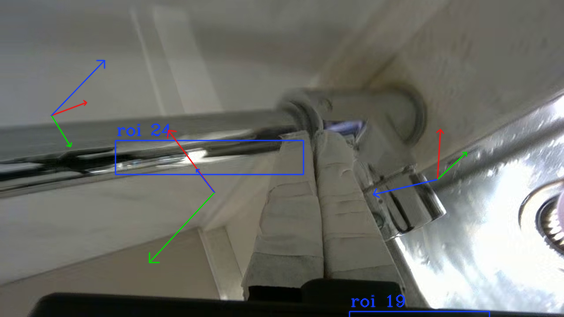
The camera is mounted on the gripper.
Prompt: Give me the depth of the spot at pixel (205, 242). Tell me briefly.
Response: It's 596 mm away.

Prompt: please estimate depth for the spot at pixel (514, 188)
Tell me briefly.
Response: I'd say 356 mm.

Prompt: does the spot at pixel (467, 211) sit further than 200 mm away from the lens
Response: Yep

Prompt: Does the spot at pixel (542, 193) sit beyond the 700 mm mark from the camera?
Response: Nope

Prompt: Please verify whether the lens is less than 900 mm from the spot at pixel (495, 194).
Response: Yep

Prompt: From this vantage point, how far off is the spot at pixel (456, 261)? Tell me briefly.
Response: I'd say 429 mm.

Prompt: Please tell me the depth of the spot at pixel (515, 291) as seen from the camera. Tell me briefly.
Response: I'd estimate 376 mm.

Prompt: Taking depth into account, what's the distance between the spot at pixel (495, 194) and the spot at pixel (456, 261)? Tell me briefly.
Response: It's about 121 mm.

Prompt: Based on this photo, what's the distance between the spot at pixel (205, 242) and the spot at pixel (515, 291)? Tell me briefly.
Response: They're about 523 mm apart.

